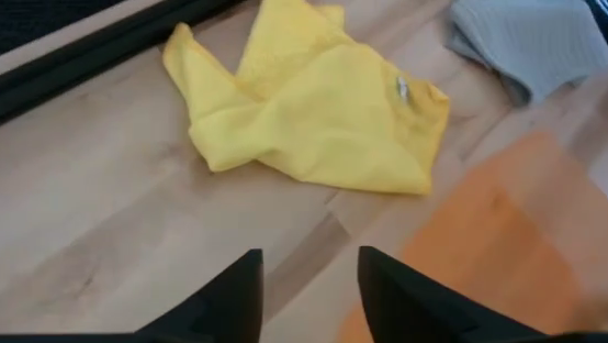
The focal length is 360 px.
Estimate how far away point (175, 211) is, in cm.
26.2
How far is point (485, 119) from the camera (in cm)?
37.6
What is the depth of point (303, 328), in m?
0.268
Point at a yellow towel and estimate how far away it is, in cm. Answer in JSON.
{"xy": [321, 111], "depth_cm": 29.7}
